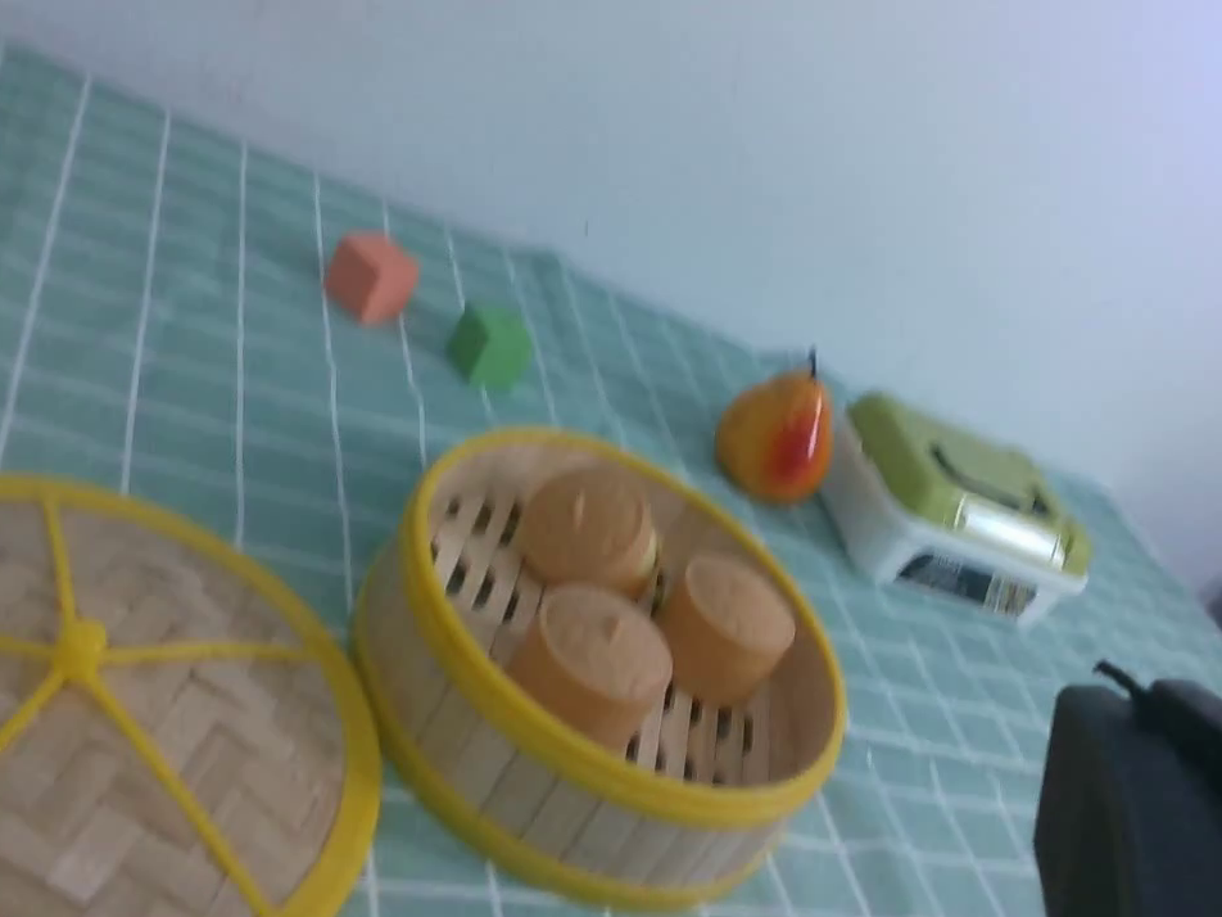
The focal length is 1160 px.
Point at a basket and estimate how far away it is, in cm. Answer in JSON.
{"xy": [638, 826], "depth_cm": 43.3}
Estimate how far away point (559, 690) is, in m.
0.449
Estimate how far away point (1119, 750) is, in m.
0.096
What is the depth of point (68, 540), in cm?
41.8
